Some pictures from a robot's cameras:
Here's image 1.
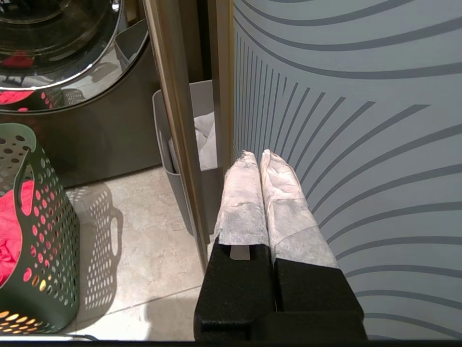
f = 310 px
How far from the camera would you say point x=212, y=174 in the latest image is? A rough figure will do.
60 cm
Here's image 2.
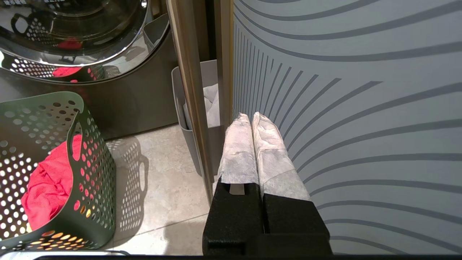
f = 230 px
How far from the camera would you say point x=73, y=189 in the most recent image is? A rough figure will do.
49 cm
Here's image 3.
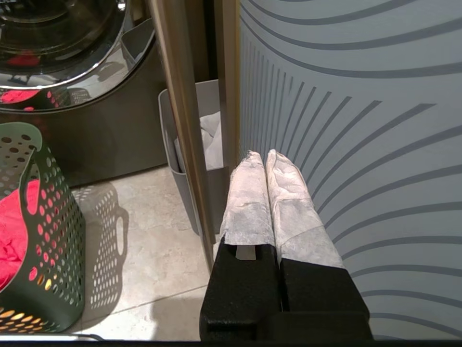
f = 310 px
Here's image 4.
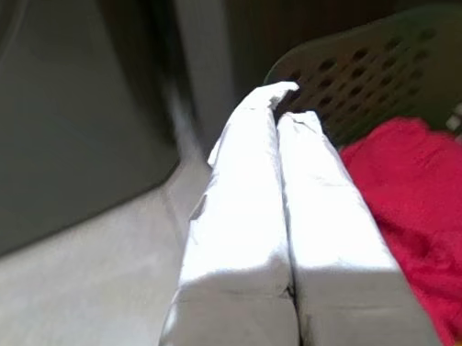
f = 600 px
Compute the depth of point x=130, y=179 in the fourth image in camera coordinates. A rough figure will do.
82 cm
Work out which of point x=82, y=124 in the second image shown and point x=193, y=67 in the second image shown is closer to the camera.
point x=193, y=67 in the second image shown
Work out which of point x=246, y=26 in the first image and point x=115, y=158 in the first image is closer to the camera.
point x=246, y=26 in the first image
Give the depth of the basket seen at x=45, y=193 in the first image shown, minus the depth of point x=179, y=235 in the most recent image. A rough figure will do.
-24 cm
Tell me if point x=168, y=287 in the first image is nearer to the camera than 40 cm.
no
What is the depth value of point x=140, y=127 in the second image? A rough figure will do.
87 cm
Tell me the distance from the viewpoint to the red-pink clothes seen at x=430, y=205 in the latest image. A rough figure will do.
66 cm
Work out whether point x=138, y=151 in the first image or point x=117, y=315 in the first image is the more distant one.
point x=138, y=151 in the first image
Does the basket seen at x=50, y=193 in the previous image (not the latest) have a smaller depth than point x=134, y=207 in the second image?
yes
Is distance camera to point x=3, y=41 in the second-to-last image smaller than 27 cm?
no
